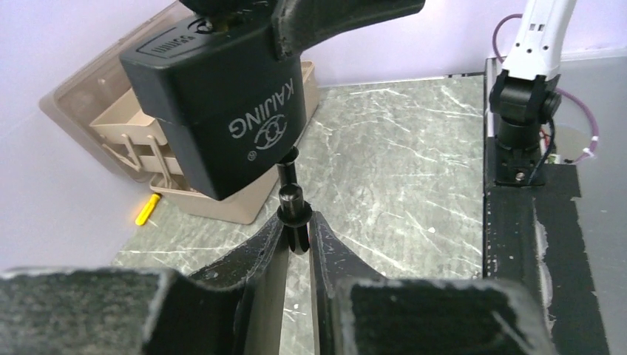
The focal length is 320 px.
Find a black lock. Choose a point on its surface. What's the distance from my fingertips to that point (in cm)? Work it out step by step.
Where the fingertips would meet: pixel (299, 217), depth ~ 14.9 cm
Black lock: pixel (216, 88), depth ~ 8.0 cm
Forward = object depth - fingertip depth = 8.0 - 14.9 = -6.9 cm
Right of the fingertips ~ -1.8 cm
Down from the fingertips ~ -4.0 cm
Straight-line distance = sqrt(forward**2 + right**2 + down**2) = sqrt((-6.9)**2 + (-1.8)**2 + (-4.0)**2) = 8.2 cm
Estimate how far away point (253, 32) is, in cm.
8.2
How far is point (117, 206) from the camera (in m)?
0.693
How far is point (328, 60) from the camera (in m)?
0.883
